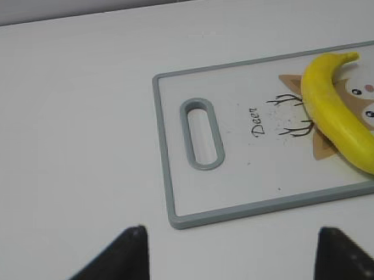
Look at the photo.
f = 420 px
gap fingertips the board at <230, 186> (centimeters) = 29.9
